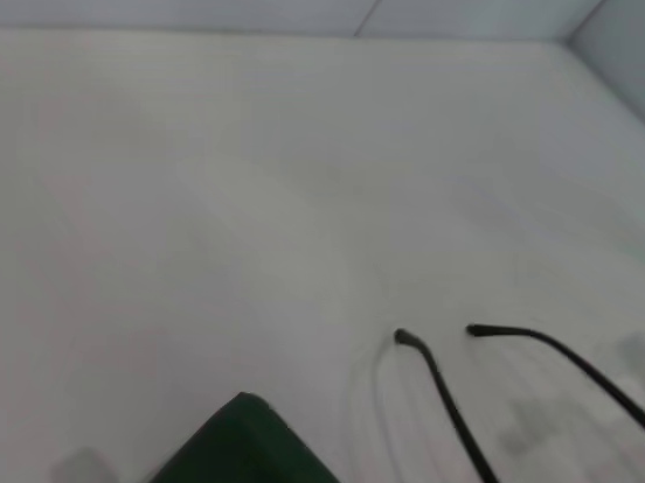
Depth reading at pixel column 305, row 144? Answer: 44.4 centimeters.
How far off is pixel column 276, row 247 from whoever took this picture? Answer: 36.9 centimeters.
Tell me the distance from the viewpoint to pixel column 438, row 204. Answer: 47.8 centimeters.
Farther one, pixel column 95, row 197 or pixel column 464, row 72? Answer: Pixel column 464, row 72.
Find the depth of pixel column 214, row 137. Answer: 40.2 centimeters.
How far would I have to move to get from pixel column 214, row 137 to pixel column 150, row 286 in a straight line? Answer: 12.1 centimeters.
